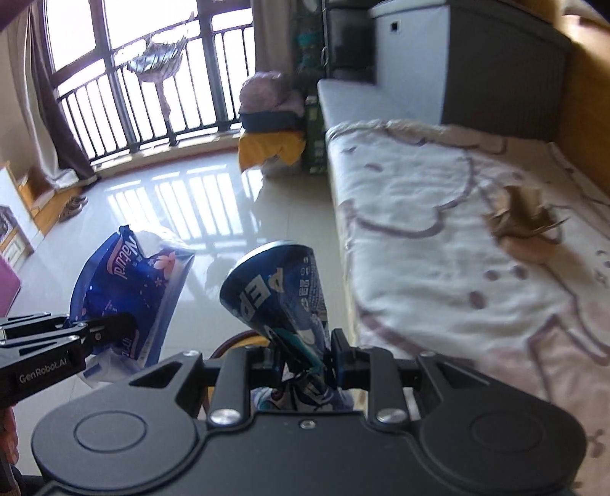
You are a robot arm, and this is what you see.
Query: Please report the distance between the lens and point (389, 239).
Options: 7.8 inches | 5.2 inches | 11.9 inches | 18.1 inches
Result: 11.9 inches
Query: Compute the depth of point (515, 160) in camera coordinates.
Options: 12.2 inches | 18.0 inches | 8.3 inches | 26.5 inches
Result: 18.0 inches
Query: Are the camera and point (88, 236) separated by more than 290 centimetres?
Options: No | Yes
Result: No
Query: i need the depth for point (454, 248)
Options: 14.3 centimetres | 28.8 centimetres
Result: 28.8 centimetres
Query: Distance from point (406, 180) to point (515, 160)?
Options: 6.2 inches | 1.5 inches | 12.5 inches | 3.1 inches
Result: 12.5 inches
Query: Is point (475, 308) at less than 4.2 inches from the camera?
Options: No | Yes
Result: No
